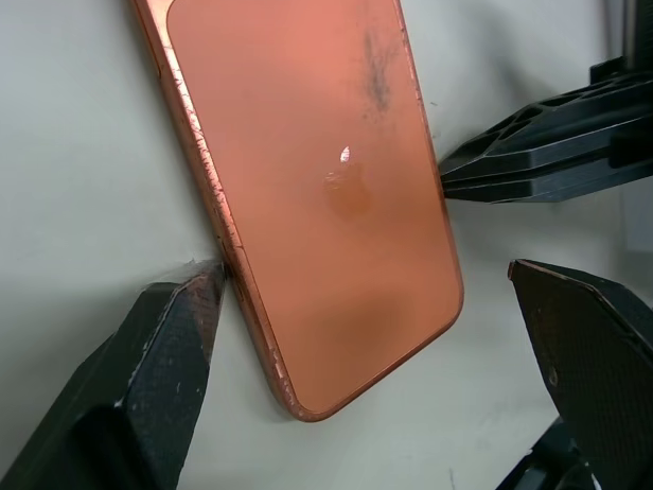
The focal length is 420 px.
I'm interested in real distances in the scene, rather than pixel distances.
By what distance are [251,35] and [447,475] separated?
160 millimetres

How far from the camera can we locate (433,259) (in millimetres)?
126

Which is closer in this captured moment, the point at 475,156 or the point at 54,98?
the point at 54,98

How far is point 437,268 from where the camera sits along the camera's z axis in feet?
0.42

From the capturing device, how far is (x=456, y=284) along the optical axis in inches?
5.24

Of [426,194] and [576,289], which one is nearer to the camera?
[576,289]

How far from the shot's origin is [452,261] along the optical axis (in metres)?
0.13

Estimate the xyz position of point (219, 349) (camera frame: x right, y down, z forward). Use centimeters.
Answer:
(-2.5, 2.5, 9.9)

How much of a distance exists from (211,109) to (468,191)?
0.08 metres

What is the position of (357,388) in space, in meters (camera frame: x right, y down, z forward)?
(0.008, 0.038, 0.111)

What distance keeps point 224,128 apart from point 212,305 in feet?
0.12

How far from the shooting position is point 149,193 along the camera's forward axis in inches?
3.53

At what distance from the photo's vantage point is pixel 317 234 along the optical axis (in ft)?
0.33

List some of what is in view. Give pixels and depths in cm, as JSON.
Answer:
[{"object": "phone", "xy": [313, 190], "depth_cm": 10.0}]

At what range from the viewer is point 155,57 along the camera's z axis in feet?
0.28

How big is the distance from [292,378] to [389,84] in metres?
0.08

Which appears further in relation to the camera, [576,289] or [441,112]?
[441,112]

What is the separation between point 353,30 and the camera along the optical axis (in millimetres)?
104
